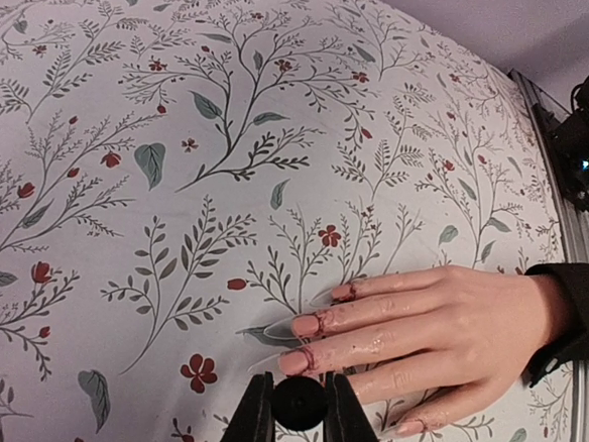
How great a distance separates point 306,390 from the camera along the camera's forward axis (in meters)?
0.082

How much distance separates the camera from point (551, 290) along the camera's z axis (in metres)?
0.179

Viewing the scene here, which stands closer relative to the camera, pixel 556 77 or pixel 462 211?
pixel 462 211

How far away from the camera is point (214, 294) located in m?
0.162

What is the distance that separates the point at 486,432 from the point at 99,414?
8.31 inches

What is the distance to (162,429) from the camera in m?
0.123

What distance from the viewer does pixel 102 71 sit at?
21.4 cm

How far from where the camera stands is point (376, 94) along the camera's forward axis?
29.1 centimetres

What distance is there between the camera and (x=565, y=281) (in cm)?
16.9

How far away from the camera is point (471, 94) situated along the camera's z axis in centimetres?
36.4

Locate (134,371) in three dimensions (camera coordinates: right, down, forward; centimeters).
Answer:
(-7.1, 6.7, 13.2)

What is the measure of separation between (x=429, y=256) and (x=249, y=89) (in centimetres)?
17.6

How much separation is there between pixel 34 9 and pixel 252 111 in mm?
272

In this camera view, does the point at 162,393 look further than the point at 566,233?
No

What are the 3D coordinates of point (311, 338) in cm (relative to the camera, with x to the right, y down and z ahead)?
(0.8, 5.8, 16.3)

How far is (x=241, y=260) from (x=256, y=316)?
3.0 cm

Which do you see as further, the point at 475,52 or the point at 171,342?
the point at 475,52

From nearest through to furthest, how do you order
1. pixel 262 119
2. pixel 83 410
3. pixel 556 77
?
pixel 83 410
pixel 262 119
pixel 556 77

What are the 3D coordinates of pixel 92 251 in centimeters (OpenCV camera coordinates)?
(-10.2, 1.6, 15.3)

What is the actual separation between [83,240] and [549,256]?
0.360m

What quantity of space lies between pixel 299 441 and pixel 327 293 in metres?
0.078

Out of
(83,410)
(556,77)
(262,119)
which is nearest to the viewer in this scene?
(83,410)

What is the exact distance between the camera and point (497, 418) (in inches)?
6.55
